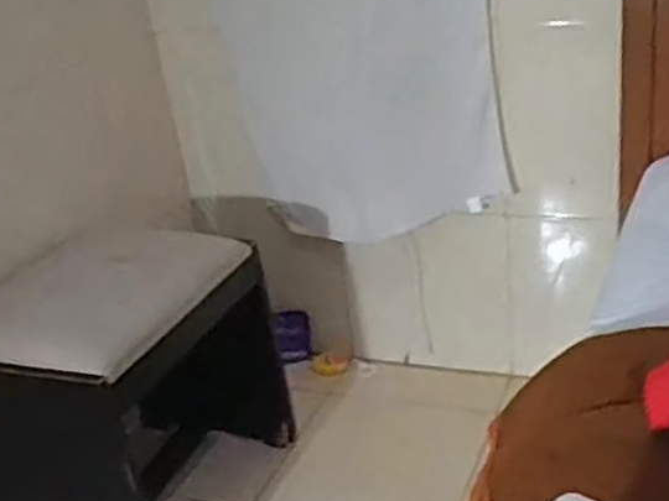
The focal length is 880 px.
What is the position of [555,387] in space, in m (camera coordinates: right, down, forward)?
(0.258, 0.160, 1.007)

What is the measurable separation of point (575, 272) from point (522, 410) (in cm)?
94.6

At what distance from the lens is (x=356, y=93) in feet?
6.343

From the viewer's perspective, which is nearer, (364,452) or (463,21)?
(463,21)

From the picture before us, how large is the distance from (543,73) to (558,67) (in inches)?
1.24

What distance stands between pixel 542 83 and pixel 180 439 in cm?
102.7

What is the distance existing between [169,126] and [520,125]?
33.57 inches

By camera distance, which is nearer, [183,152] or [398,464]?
[398,464]

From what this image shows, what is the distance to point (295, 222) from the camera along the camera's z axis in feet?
7.008

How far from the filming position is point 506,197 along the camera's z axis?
6.083 feet

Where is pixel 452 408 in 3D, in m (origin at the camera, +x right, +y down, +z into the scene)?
(0.269, 0.360, 1.976)

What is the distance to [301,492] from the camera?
1828 millimetres

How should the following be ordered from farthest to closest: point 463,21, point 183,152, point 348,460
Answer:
point 183,152 → point 348,460 → point 463,21

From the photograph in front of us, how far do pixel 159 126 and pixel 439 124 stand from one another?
0.698 m

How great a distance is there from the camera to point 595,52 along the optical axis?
5.624 feet

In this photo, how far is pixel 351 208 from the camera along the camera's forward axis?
2041mm

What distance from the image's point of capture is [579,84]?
1750mm

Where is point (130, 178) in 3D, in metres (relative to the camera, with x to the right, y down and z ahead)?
(-0.473, -0.167, 2.112)

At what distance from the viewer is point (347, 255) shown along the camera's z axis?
210.0 centimetres

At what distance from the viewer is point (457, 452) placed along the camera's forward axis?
1.872m

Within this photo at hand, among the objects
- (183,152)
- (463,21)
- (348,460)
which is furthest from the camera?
(183,152)

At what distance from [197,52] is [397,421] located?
964 millimetres

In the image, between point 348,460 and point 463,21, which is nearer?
point 463,21
